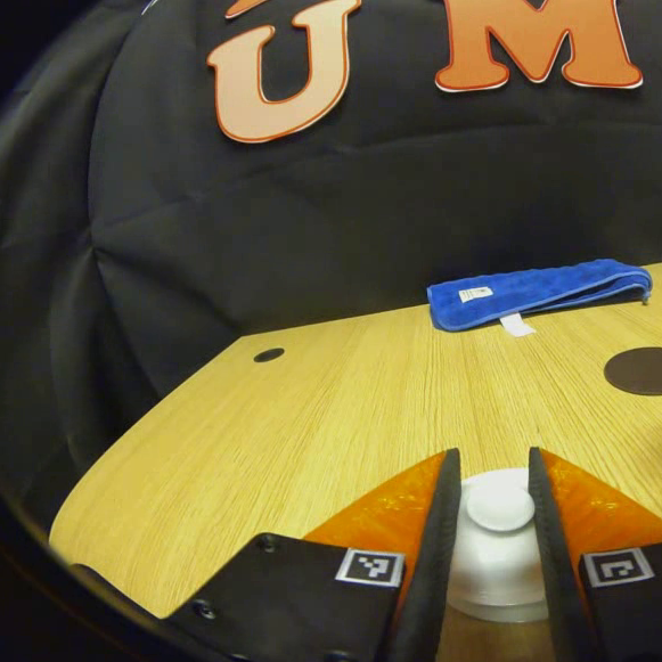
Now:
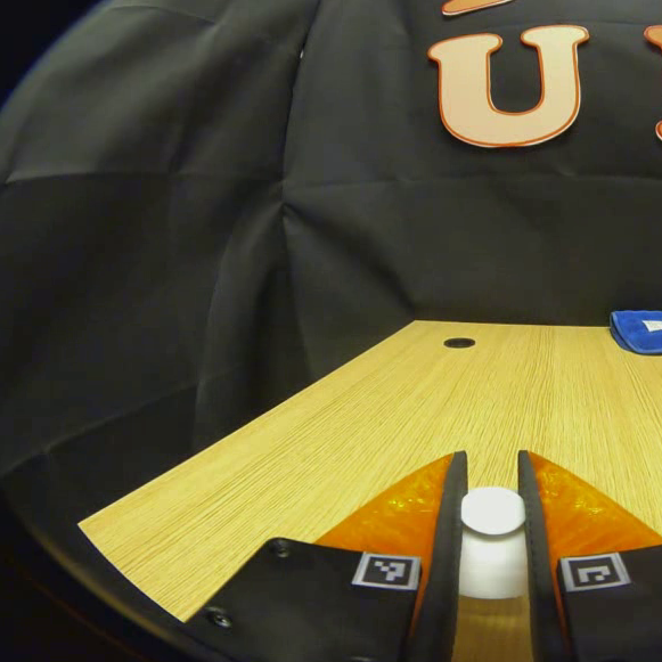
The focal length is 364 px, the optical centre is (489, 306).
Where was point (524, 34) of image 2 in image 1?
[296, 17]
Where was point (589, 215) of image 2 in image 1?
[372, 191]
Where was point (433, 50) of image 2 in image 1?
[211, 56]
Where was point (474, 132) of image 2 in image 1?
[248, 129]
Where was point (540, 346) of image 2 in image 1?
[345, 344]
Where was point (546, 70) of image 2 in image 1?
[314, 47]
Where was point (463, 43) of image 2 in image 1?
[238, 42]
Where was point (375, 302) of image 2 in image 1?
[199, 327]
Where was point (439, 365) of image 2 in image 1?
[239, 385]
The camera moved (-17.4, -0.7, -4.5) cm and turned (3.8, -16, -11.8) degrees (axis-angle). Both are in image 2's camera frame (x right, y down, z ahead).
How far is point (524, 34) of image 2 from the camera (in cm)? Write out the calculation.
Same point in image 1: (296, 17)
Lens distortion: too large to triangulate
Estimated depth: about 52.1 cm
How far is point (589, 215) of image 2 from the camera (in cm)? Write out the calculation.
Same point in image 1: (372, 191)
Lens distortion: too large to triangulate
Estimated depth: about 63.6 cm
